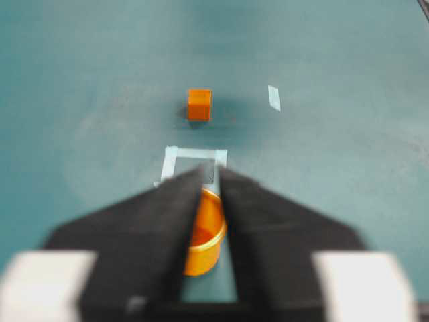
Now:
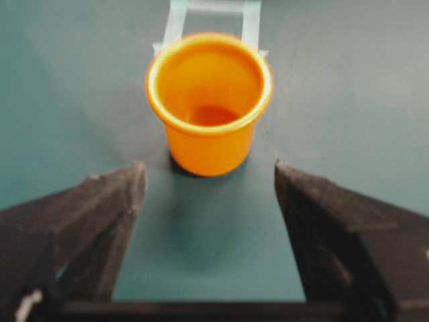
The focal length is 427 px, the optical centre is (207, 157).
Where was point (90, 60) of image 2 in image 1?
[111, 195]
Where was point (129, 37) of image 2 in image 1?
[137, 178]
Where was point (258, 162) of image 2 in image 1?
[225, 264]
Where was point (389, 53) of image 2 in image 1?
[312, 185]
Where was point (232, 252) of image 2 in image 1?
out of view
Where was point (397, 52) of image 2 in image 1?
[318, 185]
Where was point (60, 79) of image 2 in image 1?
[91, 209]
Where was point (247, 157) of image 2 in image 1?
[217, 262]
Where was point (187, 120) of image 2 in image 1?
hidden
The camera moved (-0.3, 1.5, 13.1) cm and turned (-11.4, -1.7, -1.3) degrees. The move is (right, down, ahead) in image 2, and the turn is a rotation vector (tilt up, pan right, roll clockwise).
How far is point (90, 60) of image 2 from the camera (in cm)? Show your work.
Match in image 1: (111, 195)
Lens distortion: small
Without the rotation = (111, 195) rotated by (11.4, 1.7, 1.3) degrees = (124, 108)
Parallax in y = 108 - 60 = 48 px
Pixels from centre = 108 - 157 = -49 px
Depth = (focal length * move down - pixels from centre * move ahead) / parallax = (427 * 1.5 - (-49) * 13.1) / 48 = (640.5 - (-641.9)) / 48 = 1282.4 / 48 = 26.7 cm
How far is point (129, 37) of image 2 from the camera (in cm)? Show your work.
Match in image 1: (137, 178)
Lens distortion: small
Without the rotation = (137, 178) rotated by (11.4, 1.7, 1.3) degrees = (150, 91)
Parallax in y = 91 - 37 = 54 px
Pixels from centre = 91 - 157 = -66 px
Depth = (focal length * move down - pixels from centre * move ahead) / parallax = (427 * 1.5 - (-66) * 13.1) / 54 = (640.5 - (-864.6)) / 54 = 1505.1 / 54 = 27.9 cm
